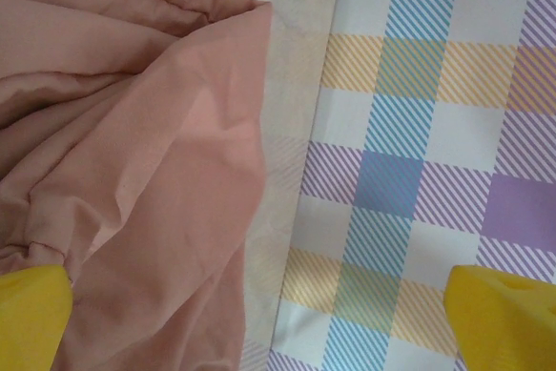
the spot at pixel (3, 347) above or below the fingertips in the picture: below
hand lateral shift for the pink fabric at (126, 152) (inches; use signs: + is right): -2.0
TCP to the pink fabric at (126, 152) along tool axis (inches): 2.5
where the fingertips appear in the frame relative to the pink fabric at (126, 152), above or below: below
